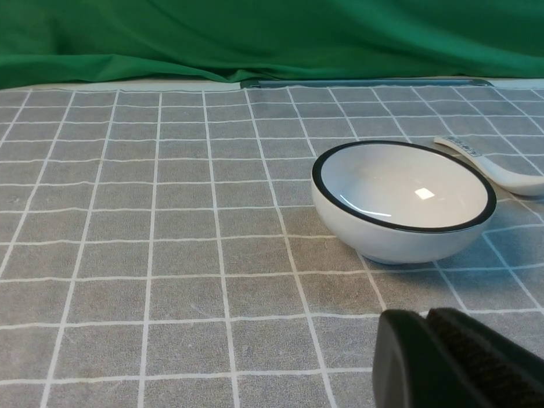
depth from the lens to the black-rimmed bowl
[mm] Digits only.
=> 371
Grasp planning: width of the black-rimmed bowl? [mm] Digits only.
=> 111
